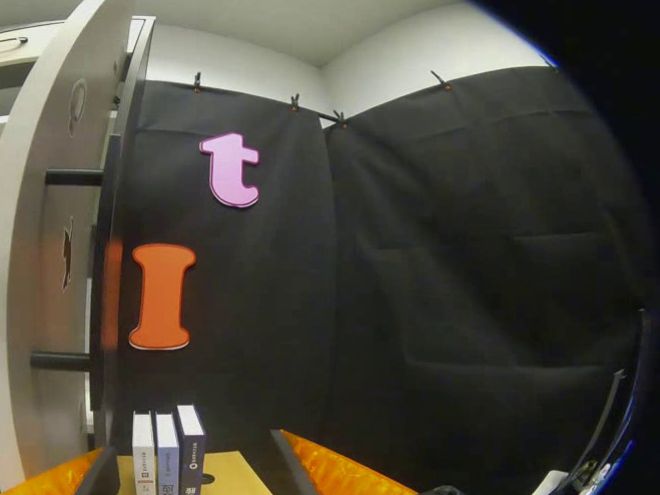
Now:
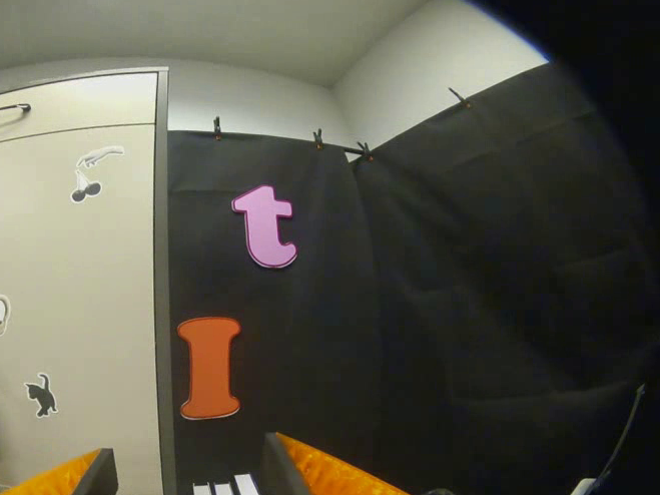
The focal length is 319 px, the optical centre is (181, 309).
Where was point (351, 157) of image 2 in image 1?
[325, 123]
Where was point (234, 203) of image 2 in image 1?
[202, 145]
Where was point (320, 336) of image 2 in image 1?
[275, 278]
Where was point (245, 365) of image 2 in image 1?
[197, 297]
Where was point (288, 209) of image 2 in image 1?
[255, 157]
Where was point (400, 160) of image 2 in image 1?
[372, 128]
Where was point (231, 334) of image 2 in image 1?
[186, 264]
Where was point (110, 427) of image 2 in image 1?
hidden
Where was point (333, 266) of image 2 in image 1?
[293, 213]
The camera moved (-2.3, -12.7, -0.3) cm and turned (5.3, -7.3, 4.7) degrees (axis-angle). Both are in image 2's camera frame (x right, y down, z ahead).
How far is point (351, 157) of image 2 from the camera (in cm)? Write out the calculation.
Same point in image 1: (325, 123)
Lens distortion: too large to triangulate
Depth ≈ 91.2 cm
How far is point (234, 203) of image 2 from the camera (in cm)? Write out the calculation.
Same point in image 1: (202, 145)
Lens distortion: too large to triangulate
Depth ≈ 84.2 cm
